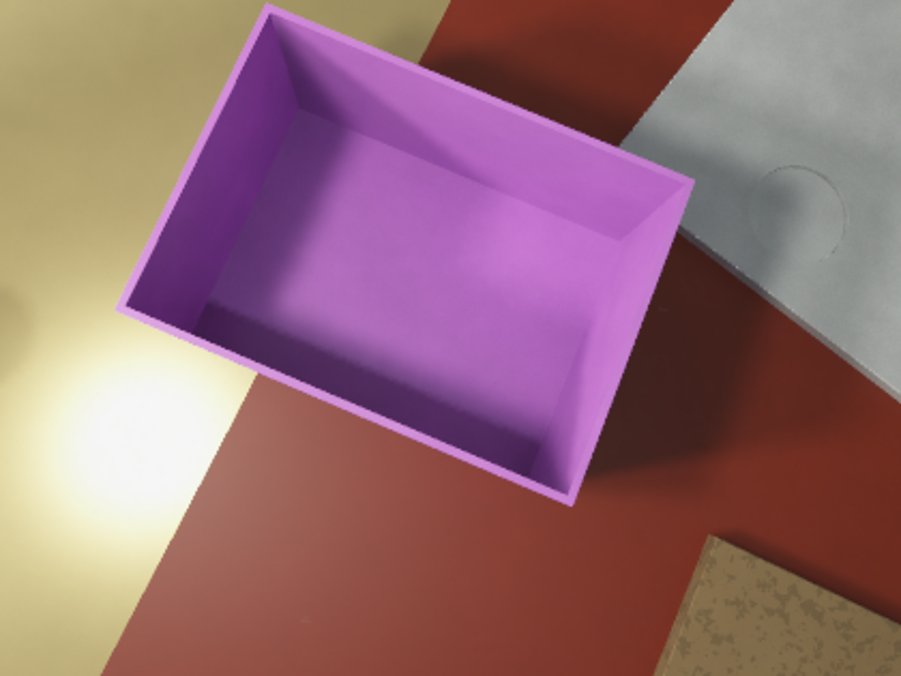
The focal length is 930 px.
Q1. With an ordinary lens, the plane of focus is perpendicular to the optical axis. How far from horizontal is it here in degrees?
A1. 7°.

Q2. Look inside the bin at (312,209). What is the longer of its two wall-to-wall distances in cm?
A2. 14 cm.

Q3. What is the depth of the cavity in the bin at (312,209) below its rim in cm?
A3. 9 cm.

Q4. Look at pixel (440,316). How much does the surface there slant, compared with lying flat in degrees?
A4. 0°.

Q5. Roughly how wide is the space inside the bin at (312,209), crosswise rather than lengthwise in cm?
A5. 10 cm.

